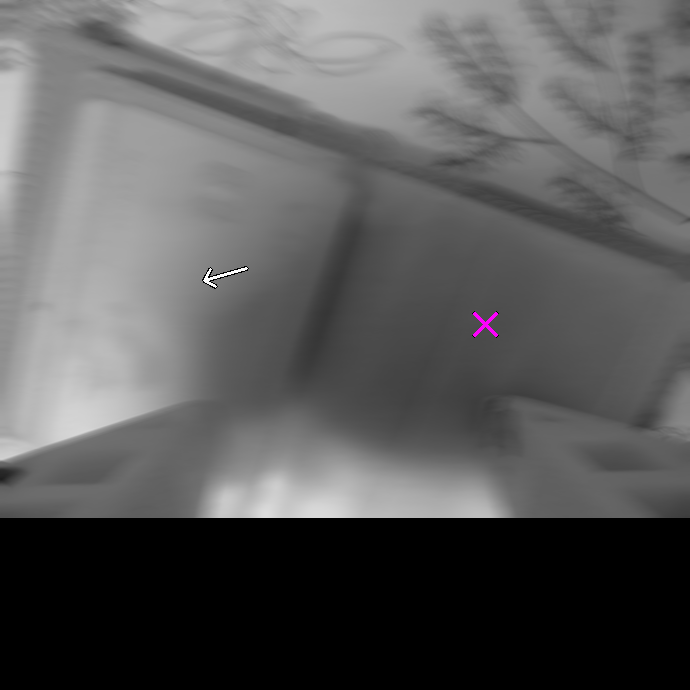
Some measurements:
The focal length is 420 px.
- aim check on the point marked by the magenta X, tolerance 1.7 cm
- no
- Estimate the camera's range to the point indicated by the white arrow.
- around 9.6 cm
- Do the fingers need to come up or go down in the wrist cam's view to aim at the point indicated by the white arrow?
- up
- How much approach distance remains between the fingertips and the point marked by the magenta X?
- around 0.9 cm
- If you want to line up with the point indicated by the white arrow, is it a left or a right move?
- left
